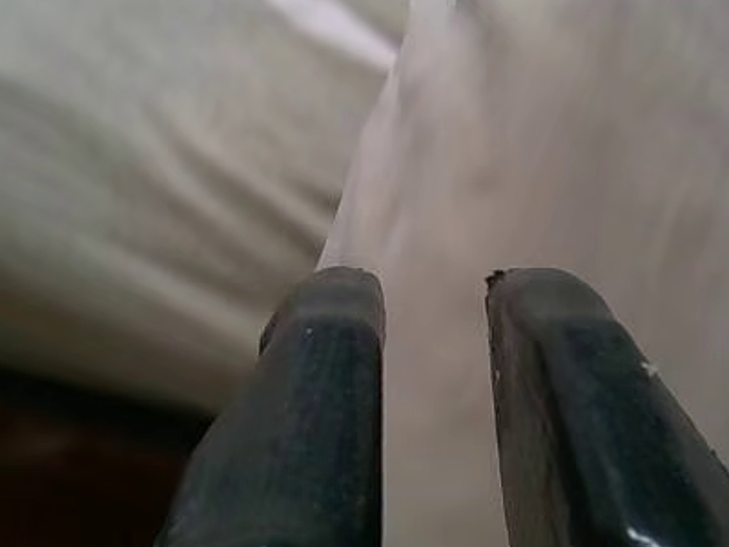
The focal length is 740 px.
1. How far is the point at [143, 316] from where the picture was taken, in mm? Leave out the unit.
260
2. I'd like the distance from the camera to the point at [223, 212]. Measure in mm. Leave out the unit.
249
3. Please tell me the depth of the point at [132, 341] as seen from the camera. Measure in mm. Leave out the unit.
267
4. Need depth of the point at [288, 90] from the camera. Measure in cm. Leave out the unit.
24.9
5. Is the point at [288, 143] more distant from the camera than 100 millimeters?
yes
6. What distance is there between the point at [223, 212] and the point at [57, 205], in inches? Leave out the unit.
2.2
